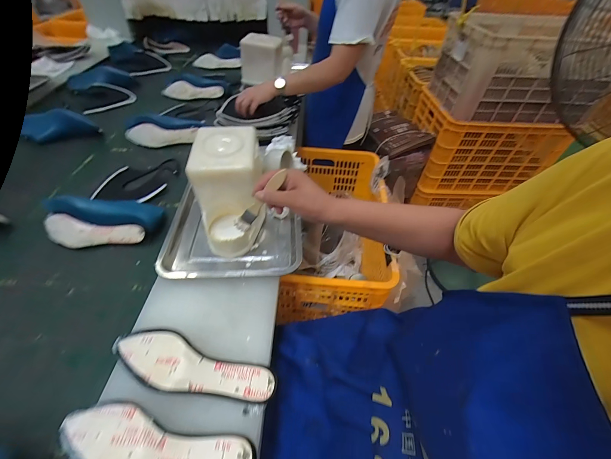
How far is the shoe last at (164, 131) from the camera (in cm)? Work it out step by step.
Edge pixels: (126, 128), (195, 136)
True size ≈ 24.2 cm
Size in the image = √((195 - 126)² + (136 - 128)²) = 69 px
Focal length ≈ 270 px
Distance = focal length × true size / size in the image = 270 × 24.2 / 69 = 94.7 cm
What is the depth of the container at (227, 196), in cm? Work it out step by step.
Edge pixels: (220, 126), (230, 258)
True size ≈ 28.4 cm
Size in the image = √((230 - 220)² + (258 - 126)²) = 132 px
Distance = focal length × true size / size in the image = 270 × 28.4 / 132 = 58.1 cm
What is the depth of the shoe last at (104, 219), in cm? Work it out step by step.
Edge pixels: (44, 219), (159, 228)
True size ≈ 27.9 cm
Size in the image = √((159 - 44)² + (228 - 219)²) = 115 px
Distance = focal length × true size / size in the image = 270 × 27.9 / 115 = 65.5 cm
